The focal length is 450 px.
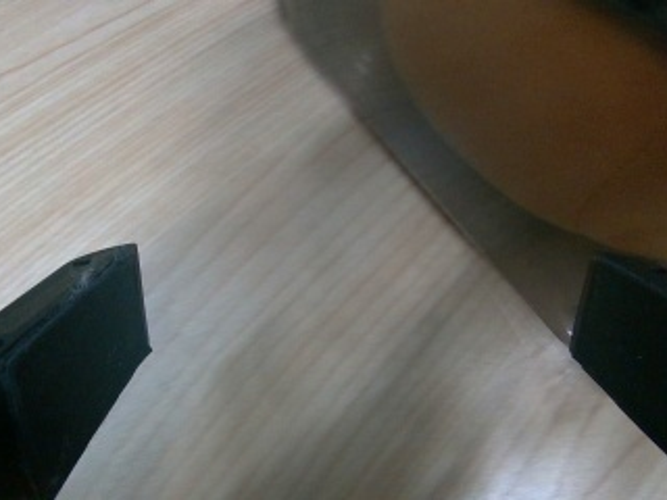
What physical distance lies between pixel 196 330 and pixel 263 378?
0.079 ft

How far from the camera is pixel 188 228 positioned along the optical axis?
14.1 cm

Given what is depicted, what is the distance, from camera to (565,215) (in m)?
0.15

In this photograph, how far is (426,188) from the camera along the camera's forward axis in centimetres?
15.3

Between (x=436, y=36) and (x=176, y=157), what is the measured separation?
110 mm

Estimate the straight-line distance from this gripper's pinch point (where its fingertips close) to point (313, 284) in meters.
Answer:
0.03

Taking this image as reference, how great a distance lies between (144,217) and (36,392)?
0.290 feet

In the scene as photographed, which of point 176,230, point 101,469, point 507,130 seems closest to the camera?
point 101,469

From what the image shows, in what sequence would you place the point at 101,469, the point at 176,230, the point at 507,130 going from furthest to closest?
the point at 507,130, the point at 176,230, the point at 101,469

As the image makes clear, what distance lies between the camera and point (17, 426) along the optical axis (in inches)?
2.26

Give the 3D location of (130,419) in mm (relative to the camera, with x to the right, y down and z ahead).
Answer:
(-55, 46, 120)

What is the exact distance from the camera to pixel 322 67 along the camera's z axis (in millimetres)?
168

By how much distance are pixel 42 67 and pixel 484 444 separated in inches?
7.58

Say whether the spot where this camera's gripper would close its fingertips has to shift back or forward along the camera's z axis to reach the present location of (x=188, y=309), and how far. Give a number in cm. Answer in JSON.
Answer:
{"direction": "forward", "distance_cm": 1.8}

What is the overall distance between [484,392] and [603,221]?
0.224 feet

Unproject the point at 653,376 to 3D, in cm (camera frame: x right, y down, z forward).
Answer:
(5.3, 2.1, 7.6)

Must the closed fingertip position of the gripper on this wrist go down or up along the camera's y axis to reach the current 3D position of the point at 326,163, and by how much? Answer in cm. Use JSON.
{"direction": "up", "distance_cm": 3.7}

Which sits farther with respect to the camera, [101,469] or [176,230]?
[176,230]

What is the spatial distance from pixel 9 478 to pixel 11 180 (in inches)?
4.57

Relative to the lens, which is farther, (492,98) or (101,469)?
(492,98)

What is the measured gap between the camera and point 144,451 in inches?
4.63

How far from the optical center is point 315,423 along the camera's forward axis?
0.406 ft

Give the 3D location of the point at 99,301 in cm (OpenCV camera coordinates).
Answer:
(-4.0, 0.9, 7.5)

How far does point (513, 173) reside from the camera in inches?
6.18

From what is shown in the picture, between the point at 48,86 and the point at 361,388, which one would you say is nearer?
the point at 361,388

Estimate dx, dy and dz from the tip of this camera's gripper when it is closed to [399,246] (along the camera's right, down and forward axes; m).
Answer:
(0.015, -0.009, 0.031)

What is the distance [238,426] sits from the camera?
0.400 ft
